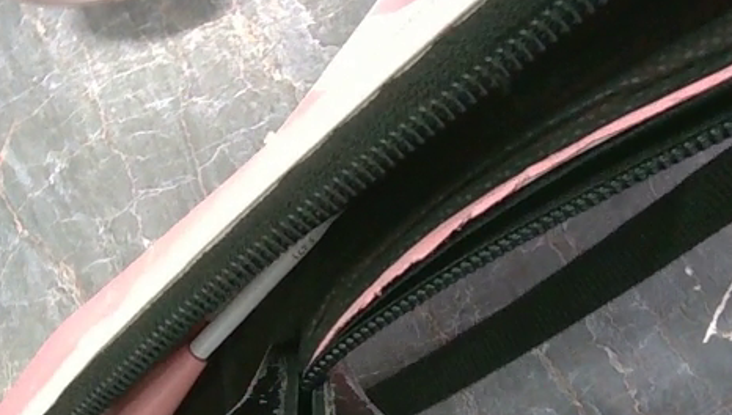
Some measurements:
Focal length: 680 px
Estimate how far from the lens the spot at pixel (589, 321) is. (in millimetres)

269 millimetres

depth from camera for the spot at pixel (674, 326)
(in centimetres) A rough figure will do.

27 centimetres

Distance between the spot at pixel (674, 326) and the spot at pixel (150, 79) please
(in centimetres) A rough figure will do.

23 centimetres

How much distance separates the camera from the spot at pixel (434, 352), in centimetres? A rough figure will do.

27 centimetres

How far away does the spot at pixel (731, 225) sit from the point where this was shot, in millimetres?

264 millimetres

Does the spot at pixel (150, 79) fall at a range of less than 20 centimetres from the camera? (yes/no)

No

